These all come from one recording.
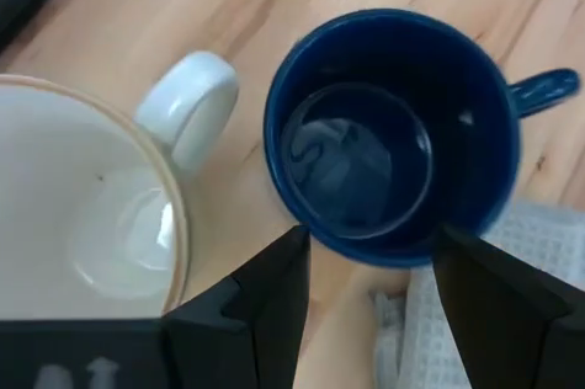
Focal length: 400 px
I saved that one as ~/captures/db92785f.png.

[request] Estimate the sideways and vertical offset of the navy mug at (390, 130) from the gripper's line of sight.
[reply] right 21 mm / up 2 mm
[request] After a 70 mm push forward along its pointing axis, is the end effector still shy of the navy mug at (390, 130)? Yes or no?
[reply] yes
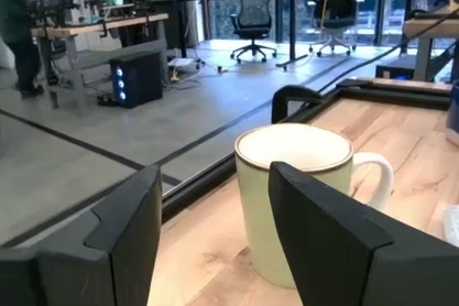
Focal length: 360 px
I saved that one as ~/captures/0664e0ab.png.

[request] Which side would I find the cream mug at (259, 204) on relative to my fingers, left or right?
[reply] right
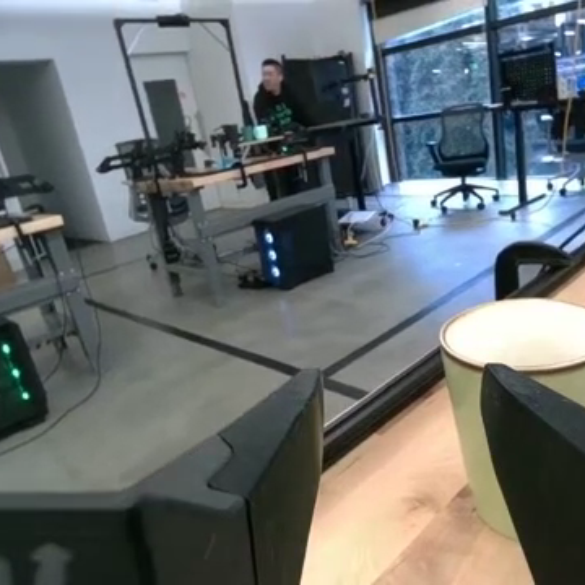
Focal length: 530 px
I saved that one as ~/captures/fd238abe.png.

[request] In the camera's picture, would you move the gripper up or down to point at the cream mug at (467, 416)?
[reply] down
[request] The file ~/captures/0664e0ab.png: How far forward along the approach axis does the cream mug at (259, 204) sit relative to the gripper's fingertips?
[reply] 147 mm
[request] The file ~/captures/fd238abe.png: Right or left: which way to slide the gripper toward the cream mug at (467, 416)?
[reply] right
